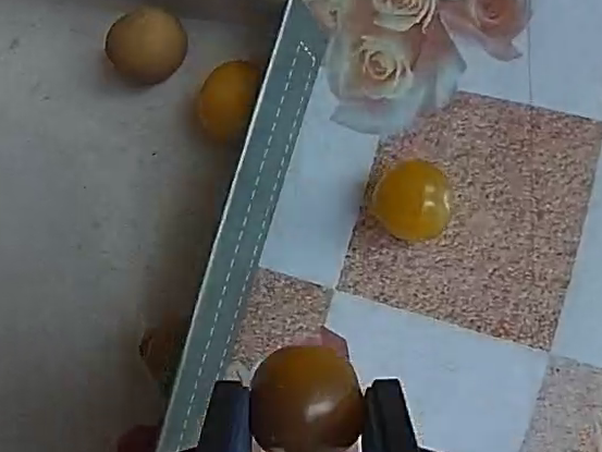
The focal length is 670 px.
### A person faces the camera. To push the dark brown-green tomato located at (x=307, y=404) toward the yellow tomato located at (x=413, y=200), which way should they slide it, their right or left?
left

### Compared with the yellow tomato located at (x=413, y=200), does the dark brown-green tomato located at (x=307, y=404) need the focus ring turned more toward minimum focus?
yes

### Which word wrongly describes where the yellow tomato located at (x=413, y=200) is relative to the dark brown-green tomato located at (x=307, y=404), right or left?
left

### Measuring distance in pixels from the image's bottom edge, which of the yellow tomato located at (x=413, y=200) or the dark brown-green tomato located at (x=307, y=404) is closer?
the dark brown-green tomato

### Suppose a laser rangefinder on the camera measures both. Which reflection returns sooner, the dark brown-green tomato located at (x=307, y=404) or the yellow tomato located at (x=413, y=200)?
the dark brown-green tomato

